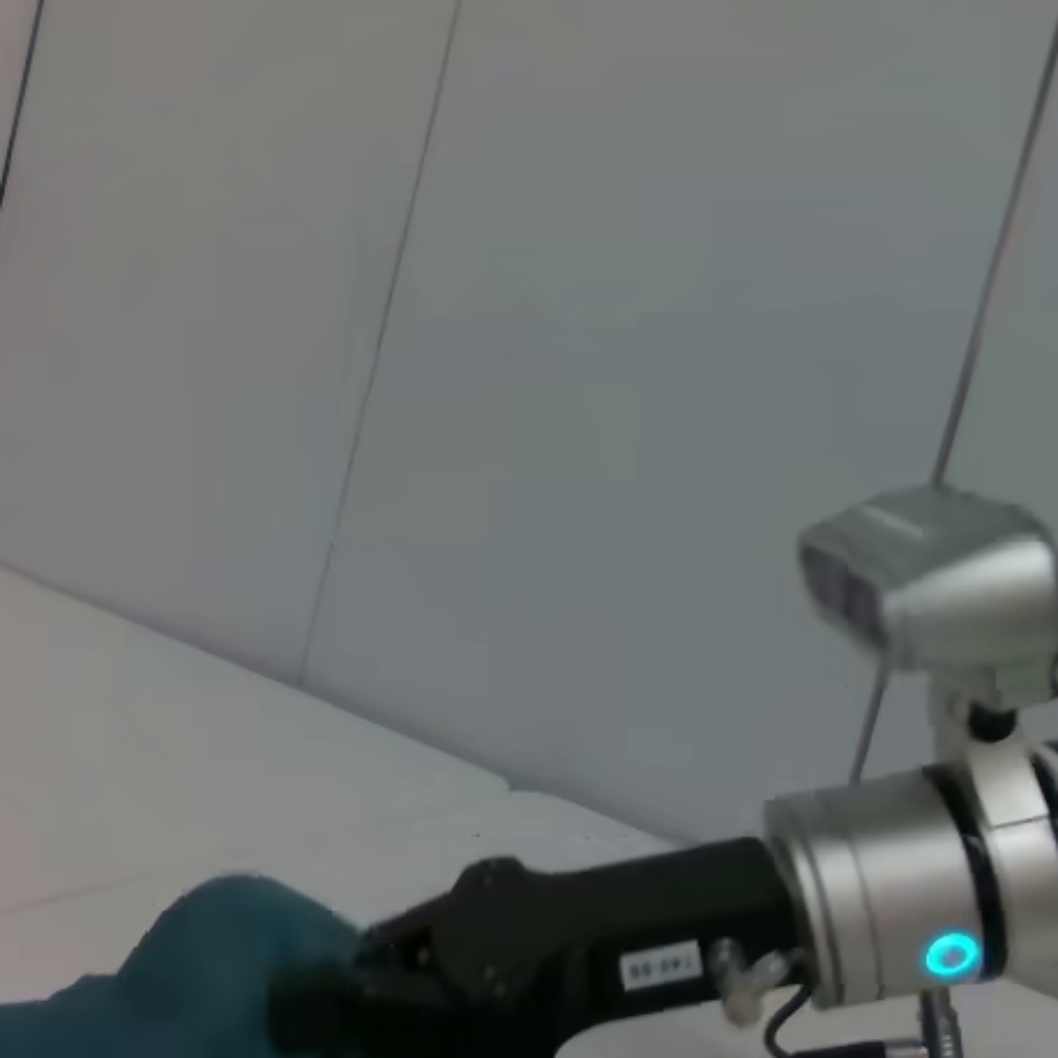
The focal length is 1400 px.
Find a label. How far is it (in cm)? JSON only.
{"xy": [671, 964], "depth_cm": 40.4}
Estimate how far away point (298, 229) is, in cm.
99.7
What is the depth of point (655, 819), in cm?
83.9
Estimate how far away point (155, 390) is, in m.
1.056
